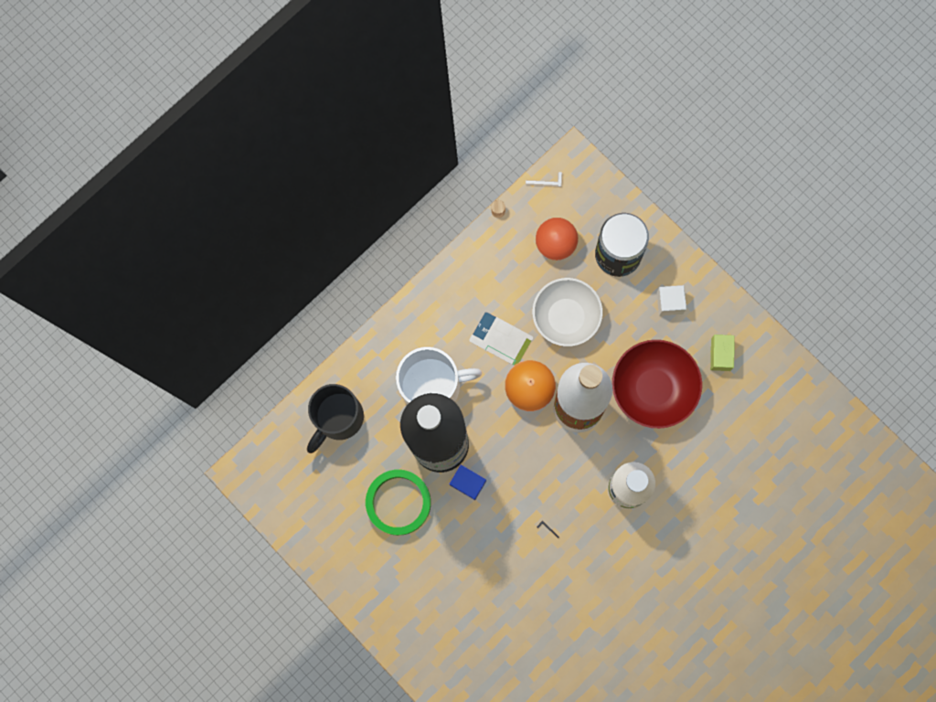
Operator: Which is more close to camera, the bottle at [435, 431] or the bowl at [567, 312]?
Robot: The bottle
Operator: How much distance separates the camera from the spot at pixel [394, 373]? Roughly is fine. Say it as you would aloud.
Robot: Two hundred centimetres
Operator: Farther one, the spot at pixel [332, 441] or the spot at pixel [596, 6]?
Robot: The spot at pixel [596, 6]
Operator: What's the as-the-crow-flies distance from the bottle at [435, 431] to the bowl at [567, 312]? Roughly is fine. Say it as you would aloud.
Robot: Forty centimetres
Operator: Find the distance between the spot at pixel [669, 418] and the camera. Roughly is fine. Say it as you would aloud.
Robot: One hundred ninety-five centimetres
